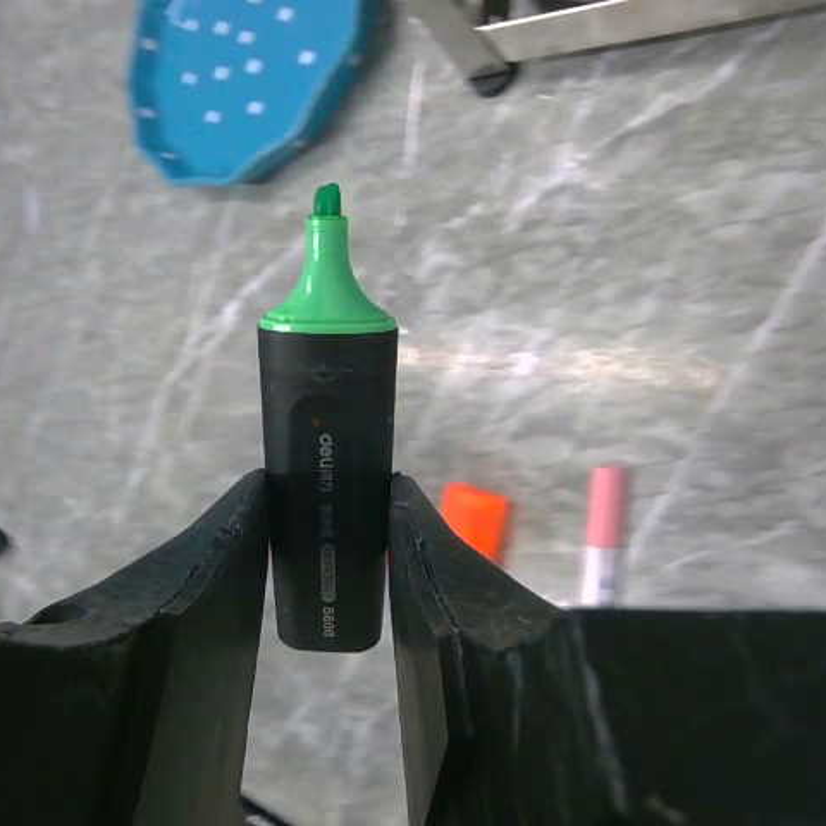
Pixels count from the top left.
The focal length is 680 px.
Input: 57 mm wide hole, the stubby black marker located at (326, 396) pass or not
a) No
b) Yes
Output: b
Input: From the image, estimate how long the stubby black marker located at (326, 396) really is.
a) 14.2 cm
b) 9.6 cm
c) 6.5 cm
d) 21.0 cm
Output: b
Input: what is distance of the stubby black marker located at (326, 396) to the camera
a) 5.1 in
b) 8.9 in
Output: a
